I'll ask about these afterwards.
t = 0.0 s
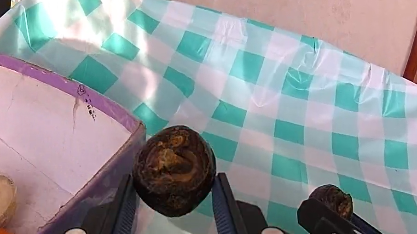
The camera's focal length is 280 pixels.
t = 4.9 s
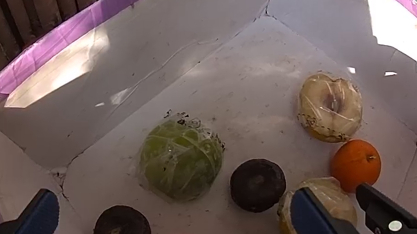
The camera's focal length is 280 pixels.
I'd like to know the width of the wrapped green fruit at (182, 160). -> 0.060 metres.
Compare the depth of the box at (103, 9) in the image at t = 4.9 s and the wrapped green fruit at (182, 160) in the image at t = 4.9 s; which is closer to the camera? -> The box.
